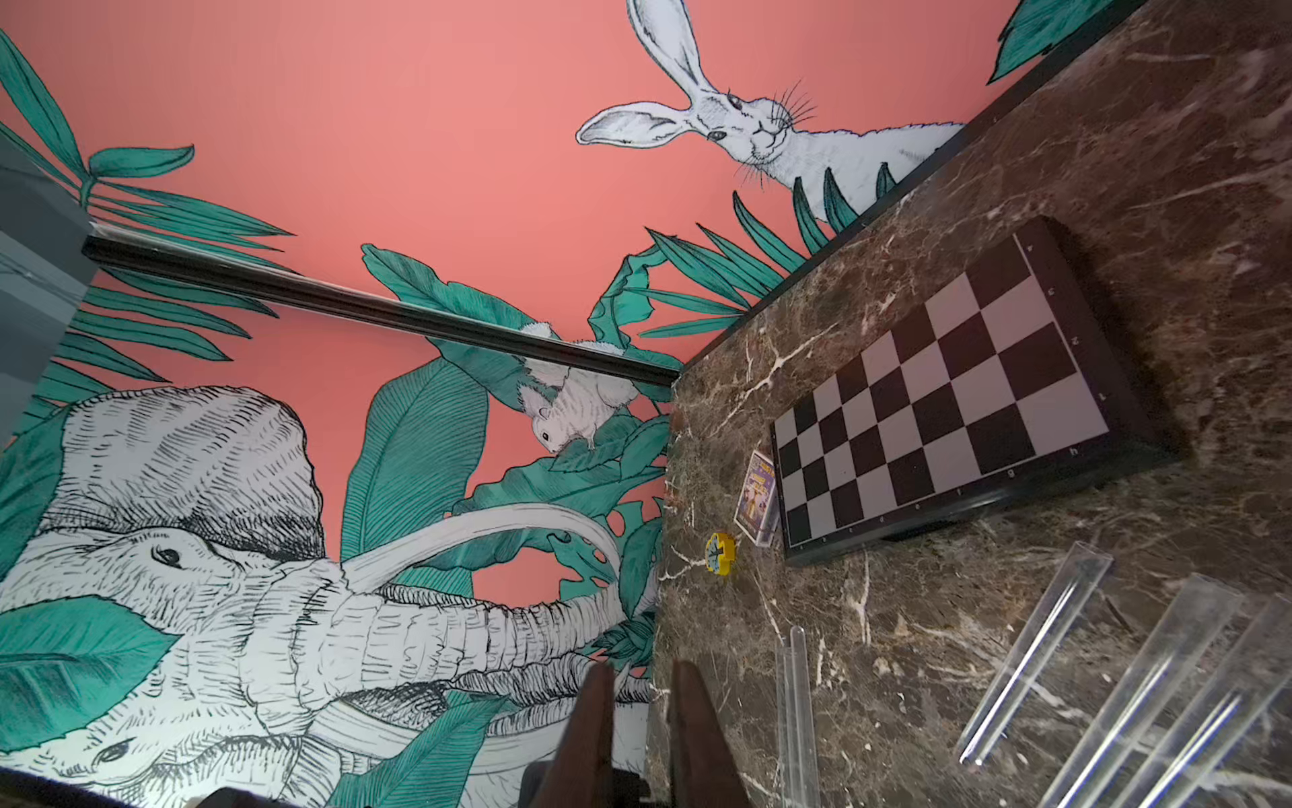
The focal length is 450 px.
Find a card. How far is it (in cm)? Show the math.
Position in the image: (756, 497)
Endpoints: (751, 541), (772, 459)
Span in the image = sqrt((772 - 751)^2 + (541 - 459)^2) = 85 px
Actual span ≈ 9.2 cm
Depth = focal length * actual span / span in the image = 450 * 9.2 / 85 = 48.7 cm
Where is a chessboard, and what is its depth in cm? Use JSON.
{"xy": [944, 420], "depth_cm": 30.6}
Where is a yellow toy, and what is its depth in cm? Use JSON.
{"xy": [721, 556], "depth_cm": 58.4}
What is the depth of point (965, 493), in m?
0.28
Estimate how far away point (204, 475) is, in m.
0.67
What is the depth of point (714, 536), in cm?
60.8
